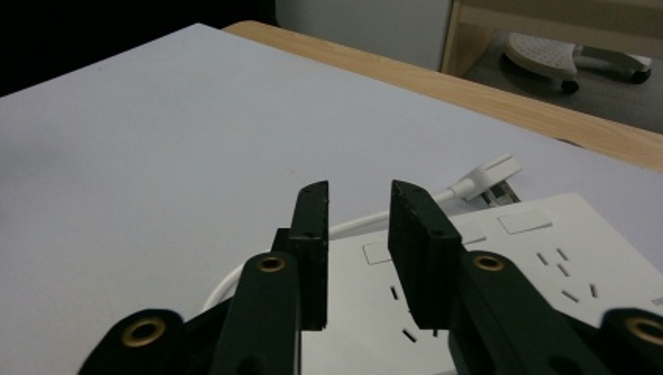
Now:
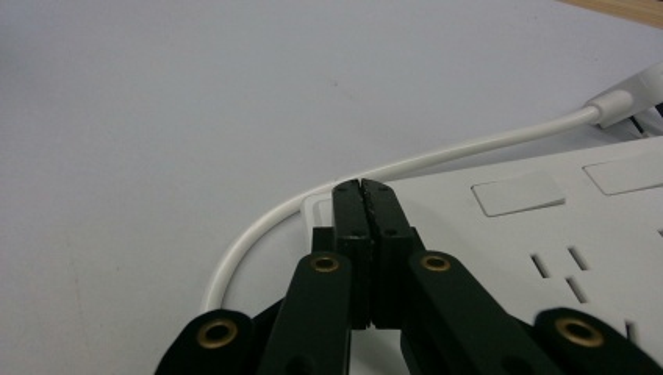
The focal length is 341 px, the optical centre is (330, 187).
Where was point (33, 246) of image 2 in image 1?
[80, 293]
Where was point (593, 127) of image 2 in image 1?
[461, 200]
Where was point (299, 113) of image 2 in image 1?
[265, 194]
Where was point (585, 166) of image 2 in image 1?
hidden
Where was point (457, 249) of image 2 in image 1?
[348, 284]
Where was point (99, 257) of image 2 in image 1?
[125, 299]
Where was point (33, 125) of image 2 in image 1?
[74, 206]
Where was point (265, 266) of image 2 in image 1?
hidden
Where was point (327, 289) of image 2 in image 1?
on the gripper
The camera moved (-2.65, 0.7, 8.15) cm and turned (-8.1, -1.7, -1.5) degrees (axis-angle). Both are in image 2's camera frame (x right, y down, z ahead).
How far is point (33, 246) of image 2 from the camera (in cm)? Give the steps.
In image 1: (80, 293)
Lens distortion: small
Corrected for the turn = (80, 293) rotated by (8.1, 1.7, 1.5) degrees = (101, 234)
Disparity in x = 101 - 33 = 68 px
Pixels from centre = 101 - 330 = -229 px
Depth = (focal length * move right - pixels from centre * move ahead) / disparity = (341 * (-2.65) - (-229) * 8.15) / 68 = (-903.65 - (-1866.35)) / 68 = 962.7 / 68 = 14.2 cm
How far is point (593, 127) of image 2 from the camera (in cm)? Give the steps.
In image 1: (461, 200)
Lens distortion: small
Corrected for the turn = (461, 200) rotated by (8.1, 1.7, 1.5) degrees = (474, 155)
Disparity in x = 474 - 593 = -119 px
Pixels from centre = 474 - 330 = 144 px
Depth = (focal length * move right - pixels from centre * move ahead) / disparity = (341 * (-2.65) - 144 * 8.15) / (-119) = (-903.65 - 1173.6) / (-119) = -2077.25 / (-119) = 17.5 cm
